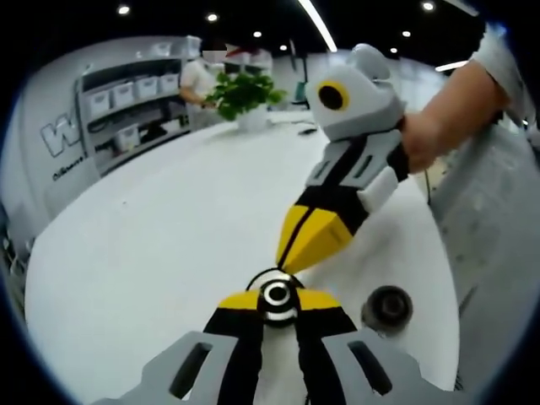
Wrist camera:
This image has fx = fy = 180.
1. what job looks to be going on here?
Someone seems to be using two grippers to handle or pass a small round part over a white table.
2. the depth at the small silver metal wheel seen at <278, 293>?
123 mm
3. How far apart are the small silver metal wheel seen at <278, 293> and point <398, 321> in real space, point to point?
96 mm
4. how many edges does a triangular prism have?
A triangular prism has nine edges.
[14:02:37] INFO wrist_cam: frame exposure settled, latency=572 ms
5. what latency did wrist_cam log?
The wrist_cam latency was logged as 572 ms.
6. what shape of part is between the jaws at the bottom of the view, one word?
Ring
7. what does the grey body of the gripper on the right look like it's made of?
Hard plastic
8. Range to point <164, 229>?
227 mm
